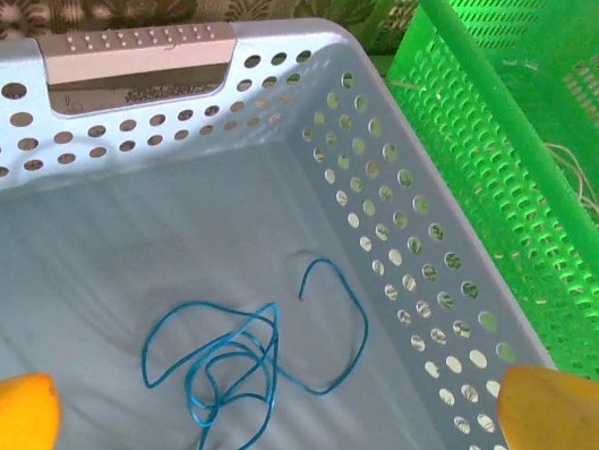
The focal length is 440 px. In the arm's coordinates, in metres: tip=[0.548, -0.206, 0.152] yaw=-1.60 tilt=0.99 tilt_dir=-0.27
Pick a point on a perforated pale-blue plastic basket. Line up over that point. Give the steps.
Perforated pale-blue plastic basket: pixel (384, 226)
Spot straight below the gripper: (186, 433)
Error right in the image ~ 0.088 m
Error up in the image ~ 0.097 m
Image right, in the arm's axes = (cos(yaw), sin(yaw)) = (cos(-1.60), sin(-1.60)) = (-0.029, -1.000)
Image up, in the arm's axes = (-sin(yaw), cos(yaw)) = (1.000, -0.029)
Move = error right * image right + error up * image up = 0.088 * (-0.029, -1.000) + 0.097 * (1.000, -0.029) = (0.094, -0.091) m
New position = tip + move = (0.548, -0.206) + (0.094, -0.091) = (0.642, -0.297) m
Length of the move = sqrt(0.094**2 + (-0.091)**2) = 0.131 m
Lined up to begin with (within 0.02 m)? 0.131 >= 0.02, so no
